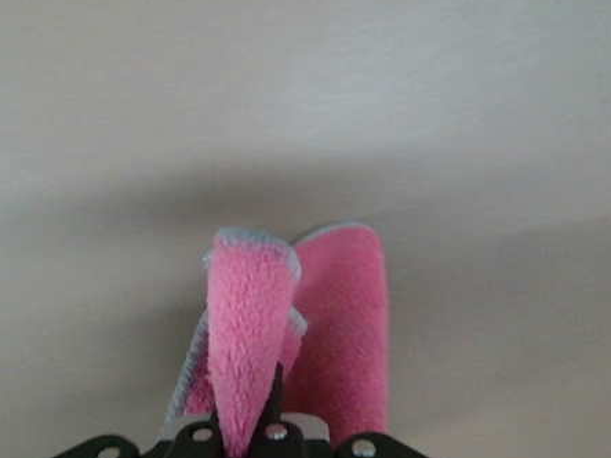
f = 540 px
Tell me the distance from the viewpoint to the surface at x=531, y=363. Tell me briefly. Around 279 mm.
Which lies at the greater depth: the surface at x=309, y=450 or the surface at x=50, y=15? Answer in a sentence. It would be the surface at x=50, y=15.
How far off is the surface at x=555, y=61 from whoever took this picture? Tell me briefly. Maybe 256 mm.
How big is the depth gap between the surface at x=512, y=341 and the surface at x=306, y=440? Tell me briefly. Looks like 154 mm.
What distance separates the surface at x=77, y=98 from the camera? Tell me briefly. Close to 262 mm.
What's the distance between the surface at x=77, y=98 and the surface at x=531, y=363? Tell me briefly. Just about 267 mm.
